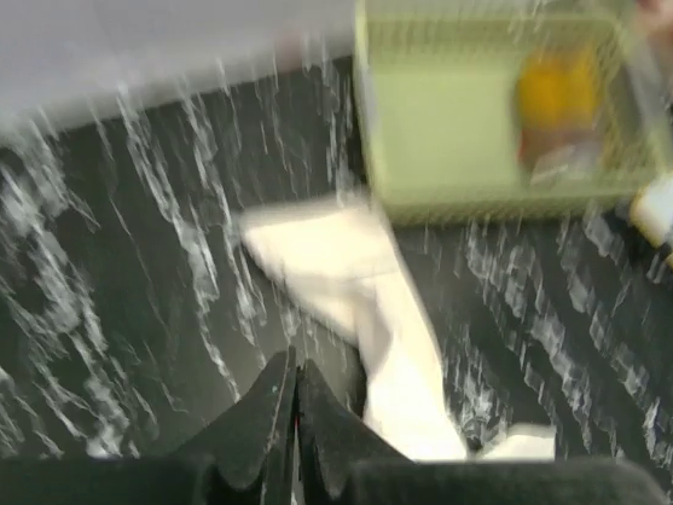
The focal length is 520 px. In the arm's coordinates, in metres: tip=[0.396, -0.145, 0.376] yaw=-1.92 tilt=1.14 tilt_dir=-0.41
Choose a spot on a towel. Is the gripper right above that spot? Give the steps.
Towel: pixel (320, 244)
Where the gripper would land: (257, 413)
Gap right in the image ≈ 0.058 m
Gap up in the image ≈ 0.164 m
Image right, in the arm's axes = (cos(yaw), sin(yaw)) = (cos(-1.92), sin(-1.92)) = (-0.342, -0.940)
Image up, in the arm's axes = (-sin(yaw), cos(yaw)) = (0.940, -0.342)
Move = gap right × image right + gap up × image up = 0.058 × (-0.342, -0.940) + 0.164 × (0.940, -0.342) = (0.134, -0.111) m
New position = tip + move = (0.396, -0.145) + (0.134, -0.111) = (0.530, -0.256) m
Distance to move = √(0.134² + (-0.111)²) = 0.174 m
Lined up (within 0.02 m)? 0.174 ≥ 0.02, so no
